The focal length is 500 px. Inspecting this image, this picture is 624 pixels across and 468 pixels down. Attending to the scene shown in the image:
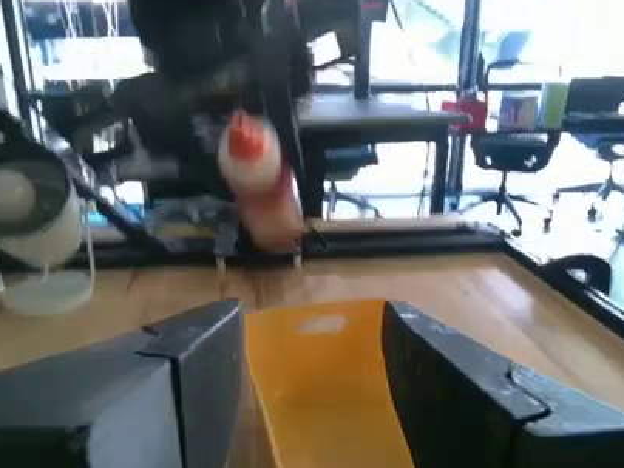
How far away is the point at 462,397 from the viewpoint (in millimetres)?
73

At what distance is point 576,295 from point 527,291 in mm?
54

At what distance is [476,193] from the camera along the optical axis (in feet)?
11.405

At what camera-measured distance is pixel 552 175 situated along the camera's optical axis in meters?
3.710

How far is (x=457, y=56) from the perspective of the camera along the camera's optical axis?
3.448 metres

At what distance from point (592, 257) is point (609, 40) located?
11.354 ft

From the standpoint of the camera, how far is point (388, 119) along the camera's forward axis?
1124 mm

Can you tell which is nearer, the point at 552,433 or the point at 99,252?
the point at 552,433

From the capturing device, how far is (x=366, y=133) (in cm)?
111.6

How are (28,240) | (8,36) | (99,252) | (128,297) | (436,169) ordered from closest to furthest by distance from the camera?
(28,240) < (128,297) < (99,252) < (436,169) < (8,36)

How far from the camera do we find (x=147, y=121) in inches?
9.81

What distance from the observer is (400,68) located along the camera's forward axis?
11.277ft

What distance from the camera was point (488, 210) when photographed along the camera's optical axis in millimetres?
3461

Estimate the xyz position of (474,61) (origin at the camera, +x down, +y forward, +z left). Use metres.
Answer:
(-1.151, 3.421, -1.073)

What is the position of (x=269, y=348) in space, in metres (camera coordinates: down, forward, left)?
(0.096, 0.419, 0.036)

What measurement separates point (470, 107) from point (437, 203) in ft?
1.780

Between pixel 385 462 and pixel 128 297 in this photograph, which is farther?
pixel 128 297

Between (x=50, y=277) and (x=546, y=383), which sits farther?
(x=50, y=277)

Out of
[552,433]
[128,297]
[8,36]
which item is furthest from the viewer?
[8,36]

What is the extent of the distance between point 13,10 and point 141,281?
10.542 feet

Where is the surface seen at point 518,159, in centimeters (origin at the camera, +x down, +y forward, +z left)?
(-45.0, 314.6, -124.1)

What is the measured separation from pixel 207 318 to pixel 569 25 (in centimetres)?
396.5
